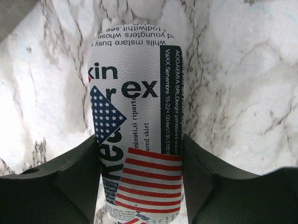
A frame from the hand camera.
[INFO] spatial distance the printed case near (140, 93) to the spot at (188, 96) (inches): 2
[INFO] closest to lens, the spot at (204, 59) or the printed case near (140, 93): printed case near (140, 93)
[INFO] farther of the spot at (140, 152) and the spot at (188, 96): spot at (188, 96)
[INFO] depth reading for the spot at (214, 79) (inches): 5
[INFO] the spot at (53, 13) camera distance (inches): 5
